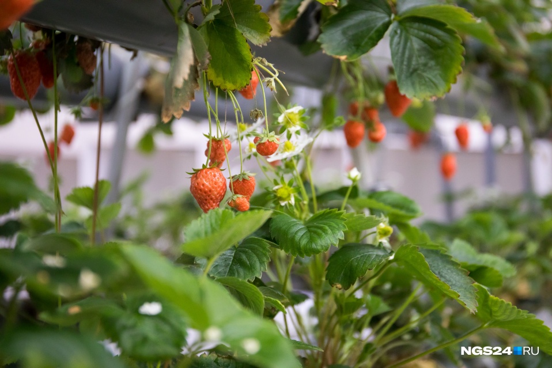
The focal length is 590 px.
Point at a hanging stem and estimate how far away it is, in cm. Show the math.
Pixel: (97, 152)
Edge pixels: (92, 244), (102, 45)
Size in the image = sqrt((102 - 92)**2 + (244 - 45)**2) = 199 px
Real size ~ 16.5 cm
Depth = focal length * real size / size in the image = 590 * 16.5 / 199 = 48.9 cm
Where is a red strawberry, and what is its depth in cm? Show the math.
Pixel: (26, 74)
Edge pixels: (22, 51), (25, 99)
Size in the image = sqrt((25 - 22)**2 + (99 - 51)**2) = 48 px
Real size ~ 3.7 cm
Depth = focal length * real size / size in the image = 590 * 3.7 / 48 = 45.5 cm
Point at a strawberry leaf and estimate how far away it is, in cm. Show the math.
Pixel: (425, 56)
Edge pixels: (414, 16), (435, 96)
Size in the image = sqrt((435 - 414)**2 + (96 - 16)**2) = 83 px
Real size ~ 6.9 cm
Depth = focal length * real size / size in the image = 590 * 6.9 / 83 = 49.0 cm
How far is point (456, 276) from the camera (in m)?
0.430
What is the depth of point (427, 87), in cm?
48.9
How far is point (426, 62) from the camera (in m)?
0.495
